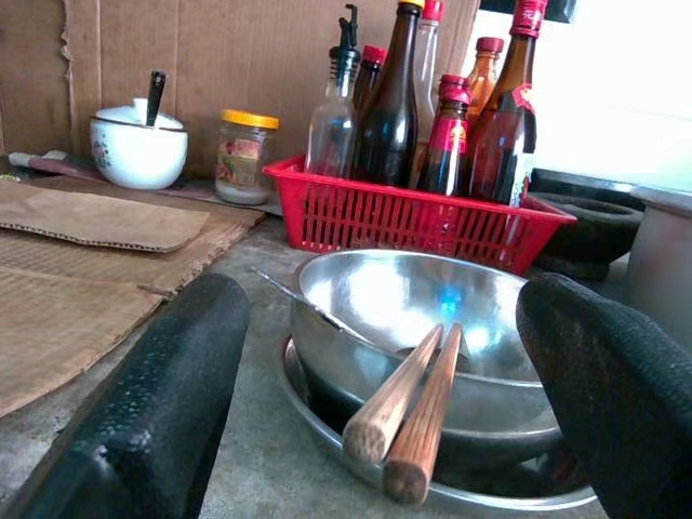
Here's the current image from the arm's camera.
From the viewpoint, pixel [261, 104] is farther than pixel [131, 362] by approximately 21.9 inches.
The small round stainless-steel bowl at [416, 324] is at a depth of 9.9 inches.
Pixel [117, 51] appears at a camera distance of 24.0 inches.
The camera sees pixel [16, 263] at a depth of 11.8 inches.
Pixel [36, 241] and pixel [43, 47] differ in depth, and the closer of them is pixel [36, 241].
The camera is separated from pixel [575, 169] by 25.1 inches.
